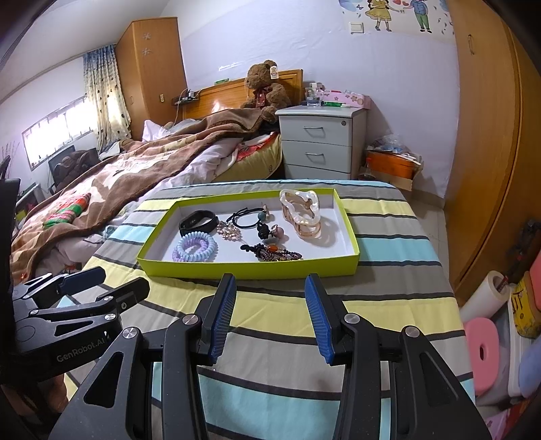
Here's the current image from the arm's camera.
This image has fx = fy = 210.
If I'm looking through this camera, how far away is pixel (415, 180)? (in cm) 111.8 cm or so.
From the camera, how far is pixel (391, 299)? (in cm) Roughly 18.6 cm from the viewpoint.
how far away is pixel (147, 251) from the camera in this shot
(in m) It's 0.263 m away.
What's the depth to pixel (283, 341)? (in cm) Estimated at 17.2 cm.
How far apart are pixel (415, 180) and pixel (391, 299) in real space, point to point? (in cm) Just about 132.1 cm.
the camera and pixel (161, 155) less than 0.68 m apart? No
